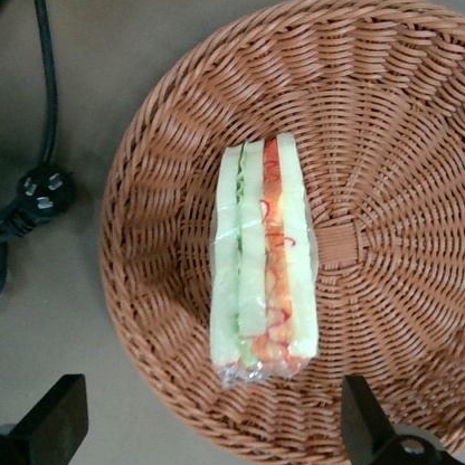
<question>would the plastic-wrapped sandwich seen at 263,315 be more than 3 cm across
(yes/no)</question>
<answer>Yes</answer>
